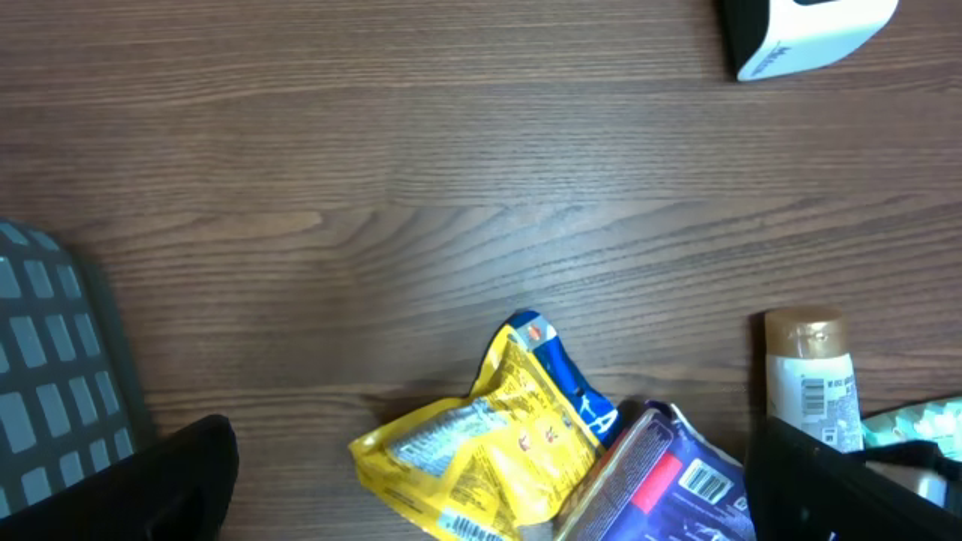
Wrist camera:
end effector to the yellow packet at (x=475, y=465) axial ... 15.9 cm
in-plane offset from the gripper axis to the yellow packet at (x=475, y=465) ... left: 0.4 cm and down: 18.1 cm
